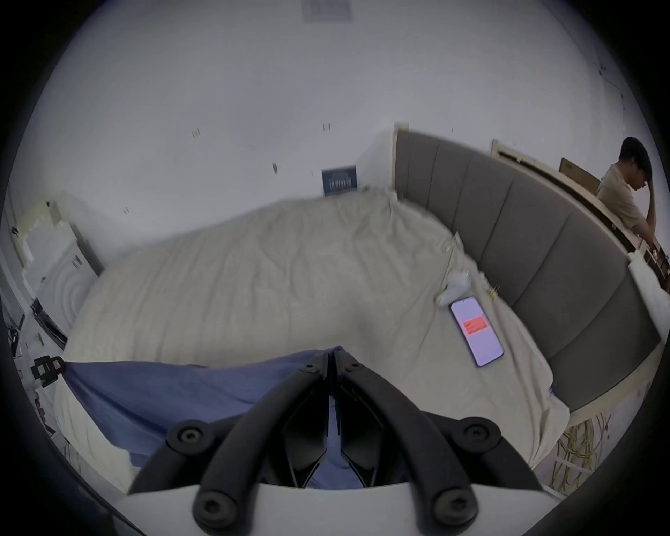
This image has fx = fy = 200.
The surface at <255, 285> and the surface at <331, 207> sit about 48.2 centimetres from each other.
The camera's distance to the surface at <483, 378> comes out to 28.1 centimetres.
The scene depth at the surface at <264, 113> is 66.7 centimetres.
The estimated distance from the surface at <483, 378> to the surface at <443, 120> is 120.4 centimetres.
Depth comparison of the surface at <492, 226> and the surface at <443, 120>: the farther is the surface at <443, 120>.
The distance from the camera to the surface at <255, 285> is 52.3 centimetres.
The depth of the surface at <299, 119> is 72.1 centimetres.
